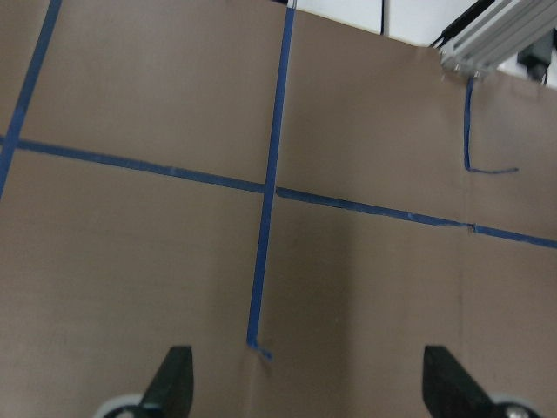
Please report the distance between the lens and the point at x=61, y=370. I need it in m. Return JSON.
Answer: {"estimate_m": 0.333}
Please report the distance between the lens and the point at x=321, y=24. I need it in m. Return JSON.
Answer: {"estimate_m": 0.484}
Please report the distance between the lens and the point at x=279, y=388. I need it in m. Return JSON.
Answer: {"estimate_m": 0.379}
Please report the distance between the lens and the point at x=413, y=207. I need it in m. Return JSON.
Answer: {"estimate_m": 0.465}
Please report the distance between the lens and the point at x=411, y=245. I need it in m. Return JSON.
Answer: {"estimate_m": 0.452}
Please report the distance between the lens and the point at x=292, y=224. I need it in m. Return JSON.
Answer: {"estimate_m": 0.417}
